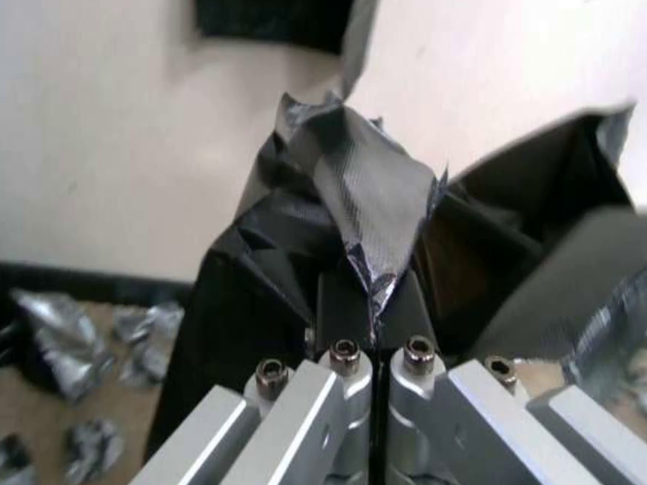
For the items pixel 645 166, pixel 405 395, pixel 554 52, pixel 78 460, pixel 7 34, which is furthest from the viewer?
pixel 645 166

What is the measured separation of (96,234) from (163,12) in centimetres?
26.5

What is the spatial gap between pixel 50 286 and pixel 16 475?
0.657ft

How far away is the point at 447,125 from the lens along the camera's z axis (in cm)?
57.2

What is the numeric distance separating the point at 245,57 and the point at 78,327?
32.1cm

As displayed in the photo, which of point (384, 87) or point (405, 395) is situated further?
point (384, 87)

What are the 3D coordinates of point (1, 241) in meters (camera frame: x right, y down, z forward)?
(-0.435, -0.001, 0.484)

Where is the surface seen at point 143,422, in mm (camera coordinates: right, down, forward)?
(-256, 192, 506)

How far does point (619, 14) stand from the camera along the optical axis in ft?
1.778

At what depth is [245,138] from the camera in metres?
0.499

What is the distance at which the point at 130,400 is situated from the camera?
515 mm

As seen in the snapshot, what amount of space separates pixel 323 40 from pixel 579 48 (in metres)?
0.417

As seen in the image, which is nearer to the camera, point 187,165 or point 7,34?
point 7,34

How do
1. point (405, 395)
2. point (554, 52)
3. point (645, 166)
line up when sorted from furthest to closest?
point (645, 166), point (554, 52), point (405, 395)

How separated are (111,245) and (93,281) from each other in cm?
6.3

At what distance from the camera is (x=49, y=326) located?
0.416m

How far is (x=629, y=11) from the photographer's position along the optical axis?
543mm

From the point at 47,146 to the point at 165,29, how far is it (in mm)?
186

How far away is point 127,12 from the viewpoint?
38.3 centimetres

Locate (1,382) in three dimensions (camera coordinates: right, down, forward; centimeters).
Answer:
(-41.1, 13.4, 45.6)

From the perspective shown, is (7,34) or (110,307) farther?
(110,307)

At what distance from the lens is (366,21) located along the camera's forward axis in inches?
16.84

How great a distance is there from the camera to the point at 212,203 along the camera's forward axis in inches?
21.29
